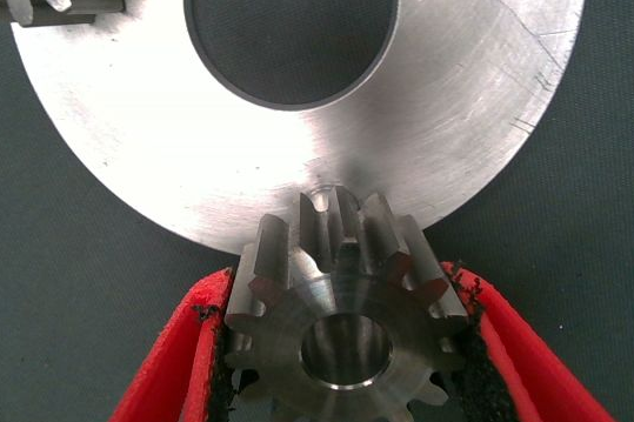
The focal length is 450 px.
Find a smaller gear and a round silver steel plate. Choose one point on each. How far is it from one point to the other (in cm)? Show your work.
Smaller gear: at (346, 310), depth ≈ 7.4 cm
Round silver steel plate: at (205, 160), depth ≈ 11.9 cm
Difference in the image plane ≈ 4.1 cm
Depth difference = 11.9 - 7.4 = 4.5 cm
Total distance = sqrt(difference in the image plane^2 + depth difference^2) = sqrt(4.1^2 + 4.5^2) = 6.1 cm
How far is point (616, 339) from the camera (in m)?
0.14
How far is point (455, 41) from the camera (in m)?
0.11
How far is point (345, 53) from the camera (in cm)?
11.4
